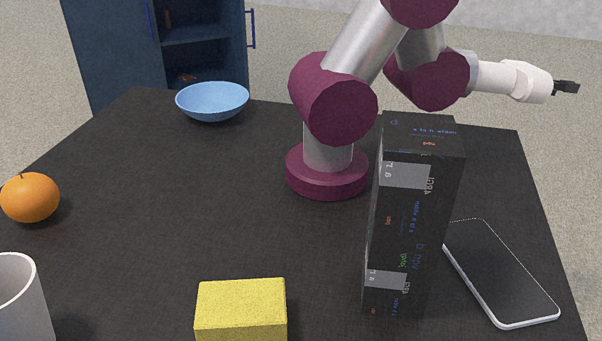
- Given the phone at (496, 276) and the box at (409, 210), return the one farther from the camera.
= phone
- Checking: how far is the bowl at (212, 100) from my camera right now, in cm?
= 86
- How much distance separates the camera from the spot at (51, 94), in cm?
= 228
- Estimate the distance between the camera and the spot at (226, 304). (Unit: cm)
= 43
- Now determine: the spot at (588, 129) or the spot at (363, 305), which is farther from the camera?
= spot at (588, 129)
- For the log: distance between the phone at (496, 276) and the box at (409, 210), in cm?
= 20
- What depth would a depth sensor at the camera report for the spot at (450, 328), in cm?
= 45
